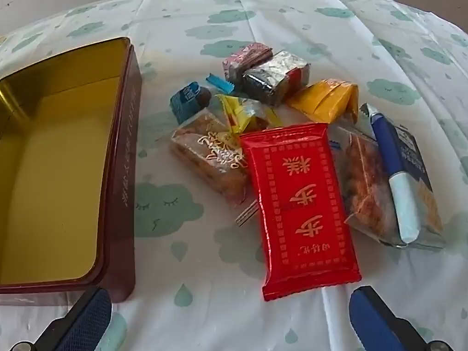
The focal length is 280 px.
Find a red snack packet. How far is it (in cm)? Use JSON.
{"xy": [310, 252], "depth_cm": 16.2}
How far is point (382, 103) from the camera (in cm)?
25.1
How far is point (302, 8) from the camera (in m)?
0.363
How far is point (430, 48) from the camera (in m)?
0.332
